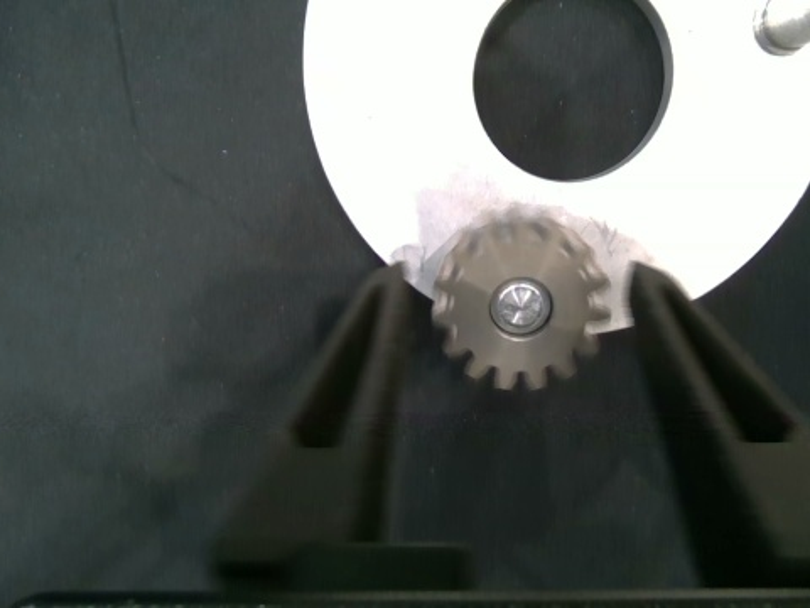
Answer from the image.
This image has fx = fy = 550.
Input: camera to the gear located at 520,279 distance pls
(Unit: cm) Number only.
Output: 12.0
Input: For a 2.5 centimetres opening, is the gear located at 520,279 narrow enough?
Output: No
